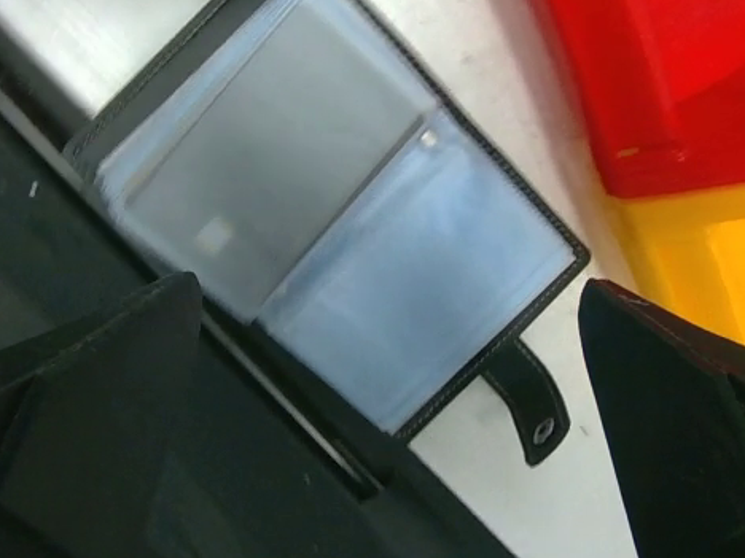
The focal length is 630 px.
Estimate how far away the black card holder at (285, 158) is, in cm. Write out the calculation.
Real span ~ 17.9 cm
Opposite edges: (170, 42), (564, 436)
Span in the image = sqrt((564 - 170)**2 + (436 - 42)**2) = 557 px
Distance = focal length * real span / span in the image = 630 * 17.9 / 557 = 20.2 cm
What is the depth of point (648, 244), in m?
0.202
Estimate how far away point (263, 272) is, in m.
0.206
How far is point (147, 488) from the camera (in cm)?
11.8
